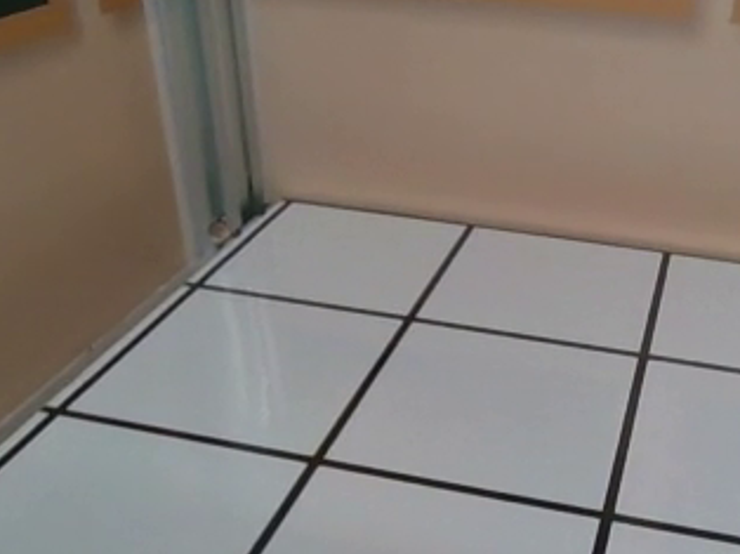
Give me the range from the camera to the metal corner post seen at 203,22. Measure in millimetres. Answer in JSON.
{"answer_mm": 494}
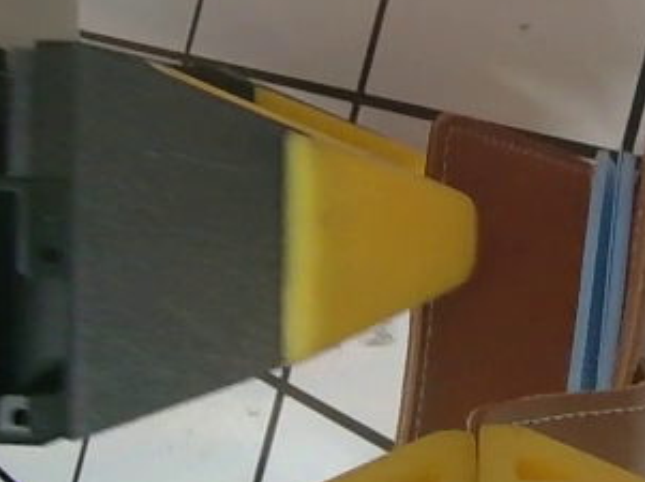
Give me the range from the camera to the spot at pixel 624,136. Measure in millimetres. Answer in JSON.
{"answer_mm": 213}
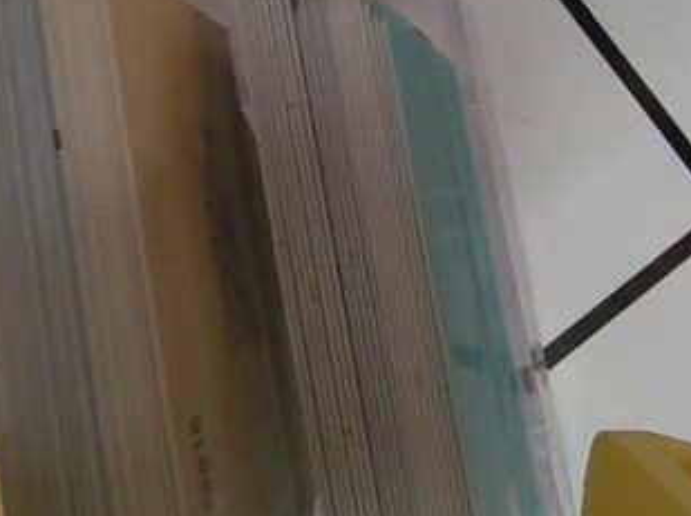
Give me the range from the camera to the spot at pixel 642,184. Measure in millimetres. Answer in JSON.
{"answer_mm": 182}
